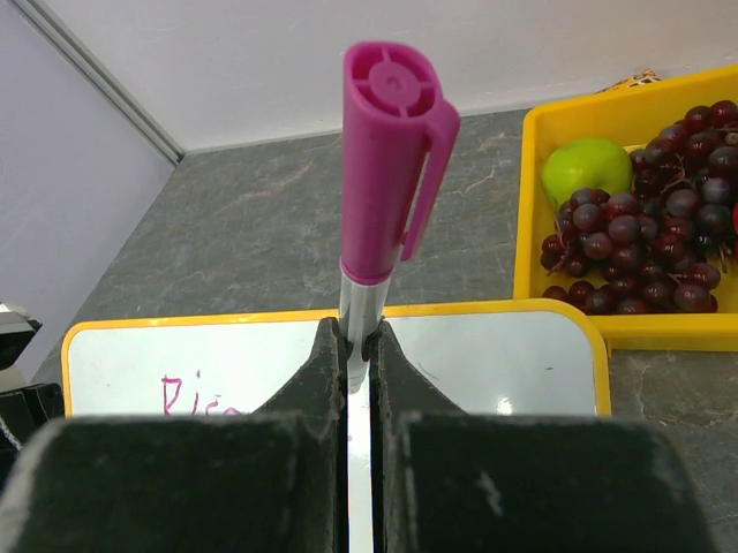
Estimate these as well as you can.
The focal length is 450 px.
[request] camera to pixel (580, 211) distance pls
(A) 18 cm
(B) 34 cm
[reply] (B) 34 cm
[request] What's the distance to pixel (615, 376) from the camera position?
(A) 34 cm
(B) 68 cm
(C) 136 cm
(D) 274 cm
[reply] (A) 34 cm
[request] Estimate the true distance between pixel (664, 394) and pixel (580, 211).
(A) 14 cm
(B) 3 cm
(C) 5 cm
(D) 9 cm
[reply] (A) 14 cm
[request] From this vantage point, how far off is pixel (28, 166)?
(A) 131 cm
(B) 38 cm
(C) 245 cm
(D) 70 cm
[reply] (D) 70 cm
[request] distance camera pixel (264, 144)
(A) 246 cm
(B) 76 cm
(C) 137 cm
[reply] (B) 76 cm
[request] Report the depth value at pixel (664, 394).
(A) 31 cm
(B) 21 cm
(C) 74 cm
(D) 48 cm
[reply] (A) 31 cm
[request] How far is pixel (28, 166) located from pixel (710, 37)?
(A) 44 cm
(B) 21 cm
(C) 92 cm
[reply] (C) 92 cm
